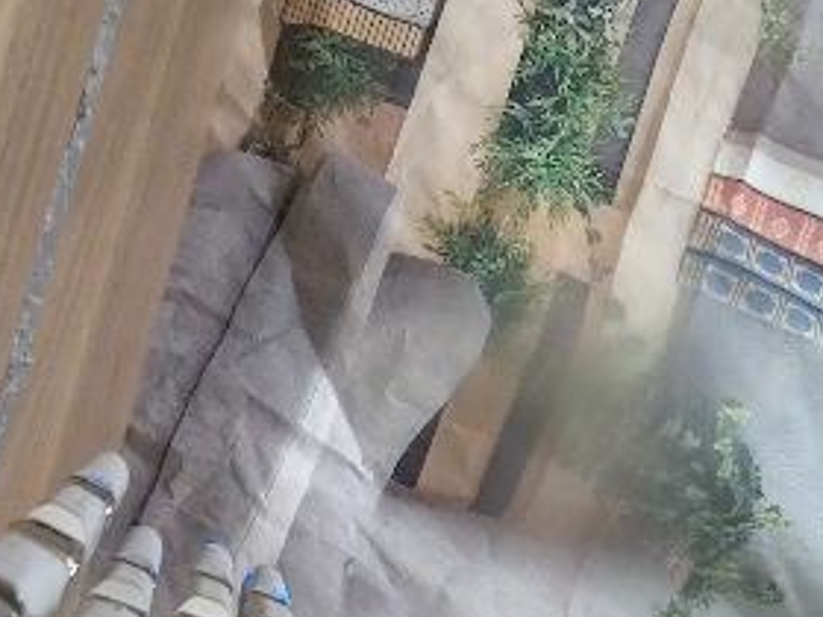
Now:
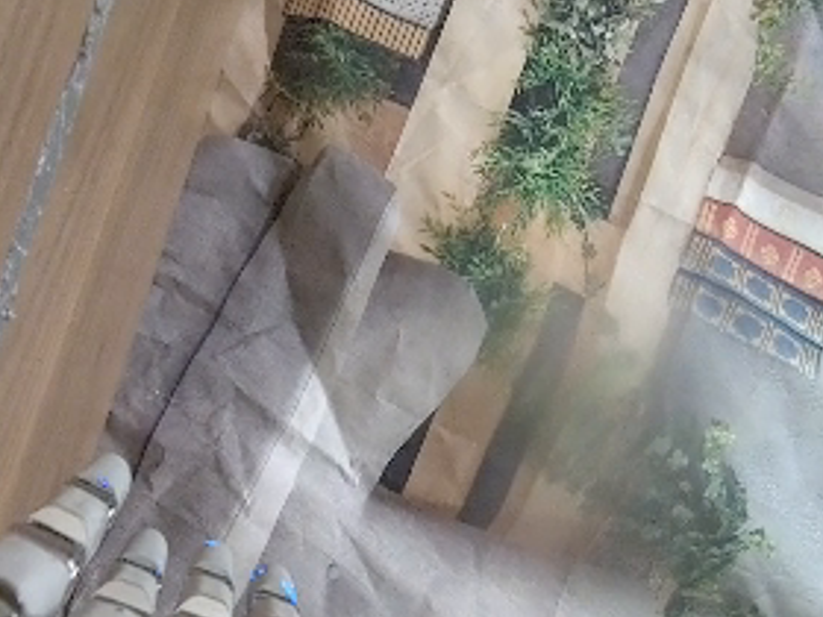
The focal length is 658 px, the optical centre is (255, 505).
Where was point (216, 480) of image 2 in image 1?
[233, 485]
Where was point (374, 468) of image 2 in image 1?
[386, 465]
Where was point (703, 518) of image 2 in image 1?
[717, 497]
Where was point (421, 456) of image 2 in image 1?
[432, 451]
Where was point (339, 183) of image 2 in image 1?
[340, 188]
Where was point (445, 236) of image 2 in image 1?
[447, 233]
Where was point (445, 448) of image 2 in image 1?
[455, 441]
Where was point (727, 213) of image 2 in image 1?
[735, 188]
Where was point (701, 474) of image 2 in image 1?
[713, 454]
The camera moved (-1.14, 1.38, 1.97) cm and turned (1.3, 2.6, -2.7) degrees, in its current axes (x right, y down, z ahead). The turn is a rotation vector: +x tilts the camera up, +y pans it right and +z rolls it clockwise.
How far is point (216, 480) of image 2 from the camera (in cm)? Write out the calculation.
Match in image 1: (233, 485)
Lens distortion: small
With the camera's turn undone = (233, 485) rotated by (-1.3, -2.6, 2.7) degrees = (204, 498)
Shift in y = 498 - 480 = 18 px
Pixels from centre = 498 - 505 = -7 px
Depth = (focal length · move down - pixels from centre · move ahead) / shift = (658 · 1.38 - (-7) · 1.97) / 18 = (908.04 - (-13.79)) / 18 = 921.83 / 18 = 51.2 cm
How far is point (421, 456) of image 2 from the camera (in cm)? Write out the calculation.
Match in image 1: (432, 451)
Lens distortion: small
With the camera's turn undone = (432, 451) rotated by (-1.3, -2.6, 2.7) degrees = (402, 474)
Shift in x = 402 - 421 = -19 px
Pixels from centre = 402 - 255 = 147 px
Depth = (focal length · move right - pixels from centre · move ahead) / shift = (658 · (-1.14) - 147 · 1.97) / (-19) = (-750.12 - 289.59) / (-19) = -1039.71 / (-19) = 54.7 cm
